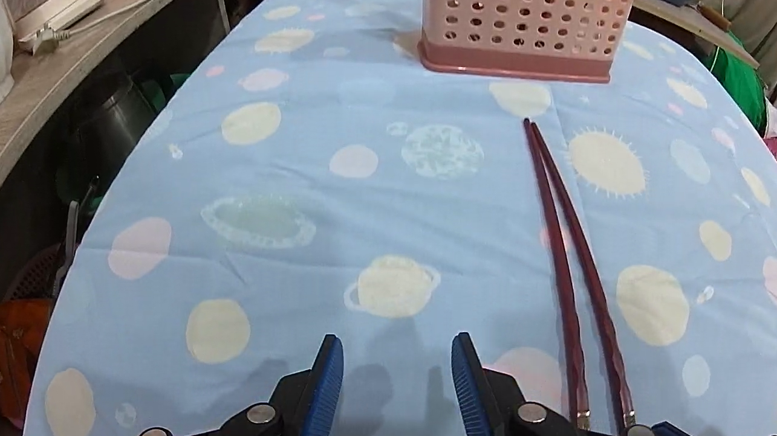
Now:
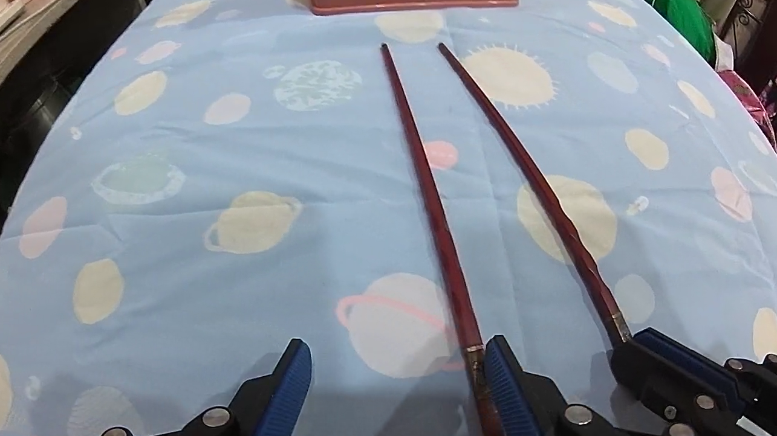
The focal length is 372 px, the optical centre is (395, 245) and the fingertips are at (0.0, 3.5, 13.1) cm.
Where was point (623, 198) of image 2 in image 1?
[694, 288]
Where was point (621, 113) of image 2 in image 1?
[697, 205]
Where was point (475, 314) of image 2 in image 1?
[586, 387]
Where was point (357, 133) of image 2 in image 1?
[484, 208]
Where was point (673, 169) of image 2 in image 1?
[734, 261]
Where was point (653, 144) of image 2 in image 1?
[720, 236]
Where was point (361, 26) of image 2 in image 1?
[478, 92]
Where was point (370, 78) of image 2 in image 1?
[491, 151]
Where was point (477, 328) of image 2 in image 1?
[587, 398]
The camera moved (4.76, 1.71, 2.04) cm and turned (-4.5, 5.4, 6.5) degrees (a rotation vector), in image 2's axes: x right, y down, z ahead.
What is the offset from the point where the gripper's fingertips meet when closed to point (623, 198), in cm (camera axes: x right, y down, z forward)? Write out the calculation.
In image 1: (694, 288)
Lens distortion: too large to triangulate
Depth by eye ≈ 17.2 cm
Right of the camera ≈ 12.2 cm
Down from the camera ≈ -2.5 cm
Offset = (right, down, depth) - fingertips = (12.2, -2.5, 17.2) - (0.0, 3.5, 13.1) = (12.2, -6.0, 4.1) cm
Would closing now pinch that exact spot? no
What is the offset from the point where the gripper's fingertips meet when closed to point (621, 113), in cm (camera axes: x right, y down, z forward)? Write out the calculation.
In image 1: (697, 205)
Lens distortion: too large to triangulate
Depth by eye ≈ 20.6 cm
Right of the camera ≈ 15.3 cm
Down from the camera ≈ -8.9 cm
Offset = (right, down, depth) - fingertips = (15.3, -8.9, 20.6) - (0.0, 3.5, 13.1) = (15.3, -12.4, 7.5) cm
Would closing now pinch that exact spot? no
